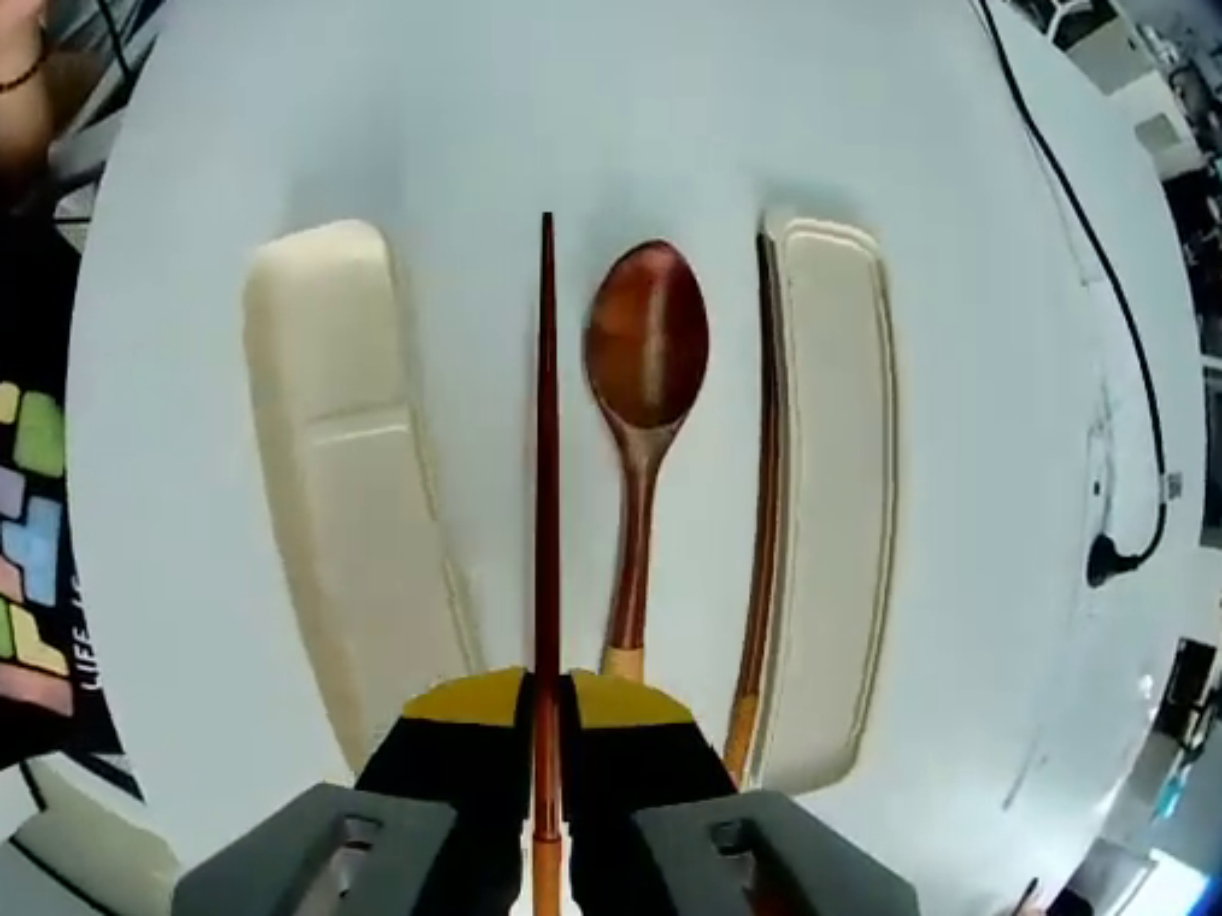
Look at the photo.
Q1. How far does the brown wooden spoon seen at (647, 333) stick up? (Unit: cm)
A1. Its top is 1.7 cm up.

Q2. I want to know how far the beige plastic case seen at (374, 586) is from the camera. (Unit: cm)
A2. That's 15.6 cm.

